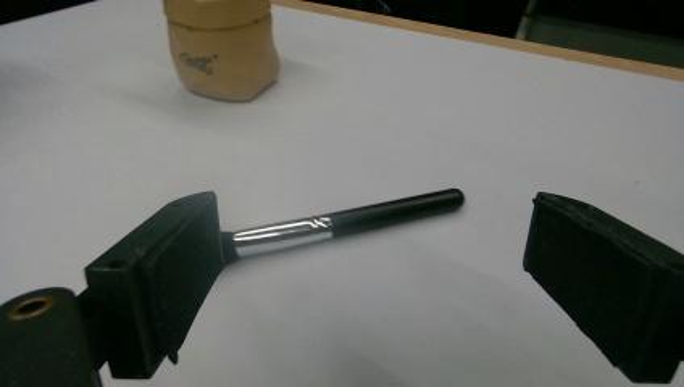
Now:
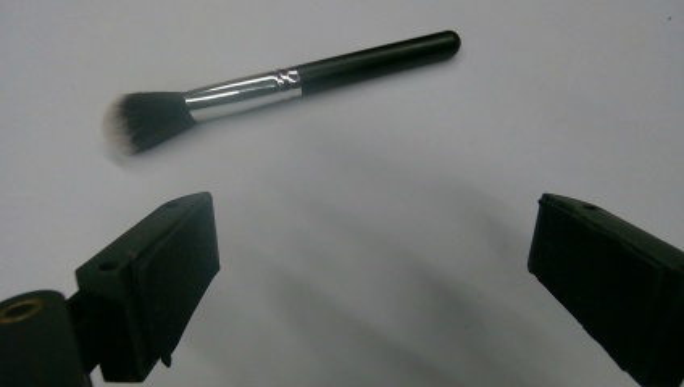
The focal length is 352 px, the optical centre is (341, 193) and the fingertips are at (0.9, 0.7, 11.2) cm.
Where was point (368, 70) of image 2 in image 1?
[388, 218]
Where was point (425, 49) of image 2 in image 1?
[434, 202]
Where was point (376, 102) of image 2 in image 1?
[395, 245]
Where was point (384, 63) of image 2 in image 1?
[402, 213]
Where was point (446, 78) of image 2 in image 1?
[454, 225]
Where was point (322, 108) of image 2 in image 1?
[347, 249]
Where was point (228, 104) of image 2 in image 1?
[269, 242]
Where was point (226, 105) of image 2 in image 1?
[267, 244]
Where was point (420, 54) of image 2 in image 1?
[431, 206]
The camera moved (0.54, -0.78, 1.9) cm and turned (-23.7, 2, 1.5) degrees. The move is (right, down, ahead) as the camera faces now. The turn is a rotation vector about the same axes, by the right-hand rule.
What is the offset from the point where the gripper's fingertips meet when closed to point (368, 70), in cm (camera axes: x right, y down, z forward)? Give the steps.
In image 1: (388, 218)
Lens distortion: small
With the camera's turn undone = (388, 218) rotated by (23.7, -2, -1.5) degrees = (376, 66)
Shift in x = 376 − 368 = 8 px, too small to triangulate
Estimated depth ≈ 14.8 cm
Right of the camera = (x − centre x) × depth / focal length = (368 − 341) × 14.8 / 352 = 1.1 cm
Down from the camera = (y − centre y) × depth / focal length = (70 − 193) × 14.8 / 352 = -5.2 cm
From the fingertips = (right, down, depth) − fingertips = (1.1, -5.2, 14.8) − (0.9, 0.7, 11.2) = (0.2, -5.9, 3.6) cm
Between the fingers? no
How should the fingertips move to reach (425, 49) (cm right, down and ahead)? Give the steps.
In image 1: (434, 202)
Lens distortion: small
With the camera's turn undone = (434, 202) rotated by (23.7, -2, -1.5) degrees = (426, 47)
Shift in y = 47 − 49 = -2 px, too small to triangulate
Estimated depth ≈ 15.0 cm
Right of the camera = (x − centre x) × depth / focal length = (425 − 341) × 15.0 / 352 = 3.6 cm
Down from the camera = (y − centre y) × depth / focal length = (49 − 193) × 15.0 / 352 = -6.1 cm
From the fingertips = (right, down, depth) − fingertips = (3.6, -6.1, 15.0) − (0.9, 0.7, 11.2) = (2.7, -6.8, 3.8) cm
Between the fingers? no
